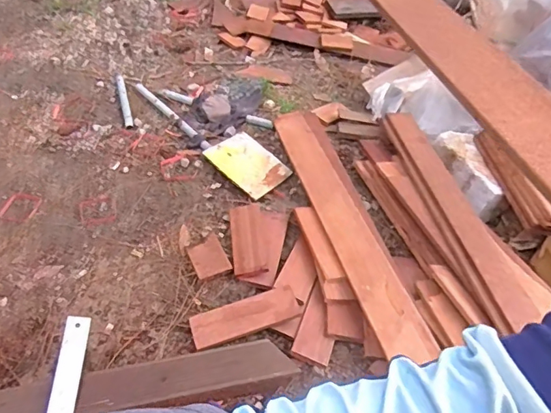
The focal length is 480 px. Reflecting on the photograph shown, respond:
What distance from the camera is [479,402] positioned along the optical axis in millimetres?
266

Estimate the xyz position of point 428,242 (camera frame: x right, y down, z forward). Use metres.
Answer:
(0.298, 0.069, 0.962)

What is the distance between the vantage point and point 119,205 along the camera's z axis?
102.7 centimetres

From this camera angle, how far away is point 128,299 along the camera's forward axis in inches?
34.07

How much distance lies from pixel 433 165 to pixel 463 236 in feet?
0.627

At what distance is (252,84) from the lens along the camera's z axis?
4.408 ft

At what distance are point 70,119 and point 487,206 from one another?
1.016m

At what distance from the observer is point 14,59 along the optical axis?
1.394m

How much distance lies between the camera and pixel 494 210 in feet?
3.541

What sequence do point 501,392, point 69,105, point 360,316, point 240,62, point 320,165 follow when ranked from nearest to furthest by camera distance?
point 501,392
point 360,316
point 320,165
point 69,105
point 240,62

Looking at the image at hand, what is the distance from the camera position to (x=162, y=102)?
1.300m

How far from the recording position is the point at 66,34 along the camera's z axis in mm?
1515

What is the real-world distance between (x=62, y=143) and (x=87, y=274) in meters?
0.420

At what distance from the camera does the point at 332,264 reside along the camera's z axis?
915mm

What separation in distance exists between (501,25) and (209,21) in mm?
916

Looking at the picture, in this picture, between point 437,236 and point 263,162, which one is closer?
point 437,236

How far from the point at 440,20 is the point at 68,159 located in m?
0.893

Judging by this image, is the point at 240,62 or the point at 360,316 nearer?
the point at 360,316

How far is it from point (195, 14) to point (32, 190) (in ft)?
3.042

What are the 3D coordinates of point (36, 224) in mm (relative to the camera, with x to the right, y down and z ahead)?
(-495, 37, 974)

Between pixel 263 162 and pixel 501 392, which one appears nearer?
pixel 501 392

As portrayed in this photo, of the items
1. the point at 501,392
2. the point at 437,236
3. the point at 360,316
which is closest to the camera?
the point at 501,392

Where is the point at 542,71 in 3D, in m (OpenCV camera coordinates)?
(0.574, -0.292, 1.081)
